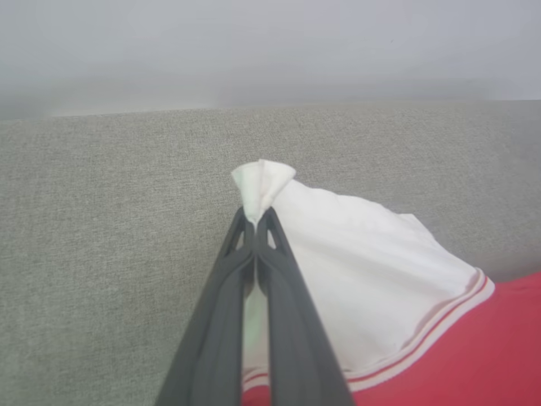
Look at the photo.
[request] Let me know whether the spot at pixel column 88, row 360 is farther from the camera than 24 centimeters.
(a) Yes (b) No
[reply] b
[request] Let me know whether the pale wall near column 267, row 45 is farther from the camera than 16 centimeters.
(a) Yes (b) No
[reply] a
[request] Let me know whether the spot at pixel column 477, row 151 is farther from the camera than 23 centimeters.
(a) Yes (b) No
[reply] a
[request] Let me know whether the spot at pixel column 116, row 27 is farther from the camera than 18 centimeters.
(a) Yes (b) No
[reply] a
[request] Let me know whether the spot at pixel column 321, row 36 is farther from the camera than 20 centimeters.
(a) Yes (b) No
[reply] a
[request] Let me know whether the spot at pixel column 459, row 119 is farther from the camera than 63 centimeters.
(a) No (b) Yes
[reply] a
